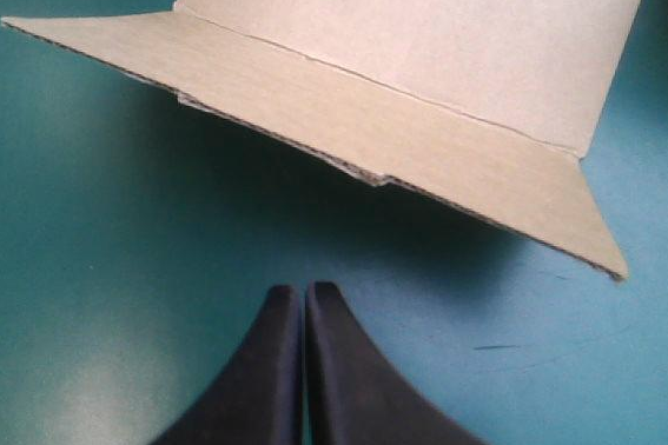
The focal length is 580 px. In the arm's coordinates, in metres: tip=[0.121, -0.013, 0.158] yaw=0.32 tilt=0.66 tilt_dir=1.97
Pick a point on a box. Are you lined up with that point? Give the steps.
Box: pixel (417, 27)
Spot straight below the gripper: (317, 338)
Error right in the picture ≈ 0.046 m
Error up in the picture ≈ 0.123 m
Picture right, in the arm's axes = (cos(yaw), sin(yaw)) = (cos(0.32), sin(0.32)) = (0.949, 0.315)
Picture up, in the arm's axes = (-sin(yaw), cos(yaw)) = (-0.315, 0.949)
Move = error right · picture right + error up · picture up = 0.046 · (0.949, 0.315) + 0.123 · (-0.315, 0.949) = (0.005, 0.131) m
New position = tip + move = (0.121, -0.013) + (0.005, 0.131) = (0.126, 0.118) m
Distance to move = √(0.005² + 0.131²) = 0.131 m
Lined up (within 0.02 m)? 0.131 ≥ 0.02, so no
